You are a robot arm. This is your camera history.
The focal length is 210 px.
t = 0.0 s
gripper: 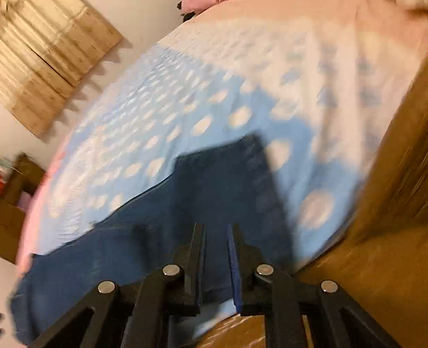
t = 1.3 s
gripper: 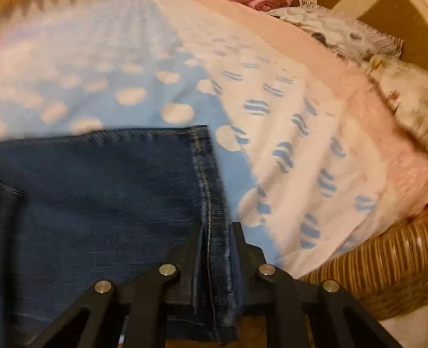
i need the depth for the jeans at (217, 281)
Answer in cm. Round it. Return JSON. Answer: {"answer_cm": 11}
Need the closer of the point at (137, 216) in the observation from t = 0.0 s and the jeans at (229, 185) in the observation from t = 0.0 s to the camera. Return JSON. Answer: {"answer": "jeans at (229, 185) in the observation from t = 0.0 s"}
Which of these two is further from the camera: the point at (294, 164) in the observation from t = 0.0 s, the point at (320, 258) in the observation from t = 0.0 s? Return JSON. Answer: {"answer": "point at (294, 164) in the observation from t = 0.0 s"}
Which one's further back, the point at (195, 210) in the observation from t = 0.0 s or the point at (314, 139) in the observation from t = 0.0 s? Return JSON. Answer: {"answer": "point at (195, 210) in the observation from t = 0.0 s"}
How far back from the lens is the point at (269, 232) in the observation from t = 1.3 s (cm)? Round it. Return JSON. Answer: {"answer_cm": 14}
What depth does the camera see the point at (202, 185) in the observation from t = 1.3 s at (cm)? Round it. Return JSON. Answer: {"answer_cm": 15}
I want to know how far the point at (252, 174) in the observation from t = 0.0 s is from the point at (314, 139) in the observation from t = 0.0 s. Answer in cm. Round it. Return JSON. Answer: {"answer_cm": 7}
